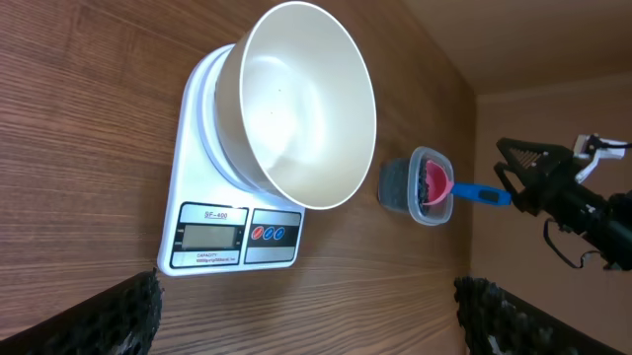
Say how far the surface at (594, 160) is from the surface at (514, 185). I need it in cm. Digits only.
11.1
Is the surface at (234, 35) nearer to the point the photo was taken from than the surface at (28, 144)?
No
Estimate how far from the lens the surface at (348, 250) is. I need it in cm. Digits only.
46.4
Verify: the surface at (594, 160) has smaller depth from the camera than the surface at (229, 58).
No
Is the surface at (514, 185) more than 100 centimetres from where the picture was taken?
No
Distance of the surface at (68, 106) from the lens (cm)? Digits only.
22.1
Please give distance of the surface at (229, 58) from the surface at (234, 35). I need it in cm. Digits only.
11.4
how far between the surface at (68, 106) and the surface at (348, 250)
I need it in cm. Digits only.
36.2
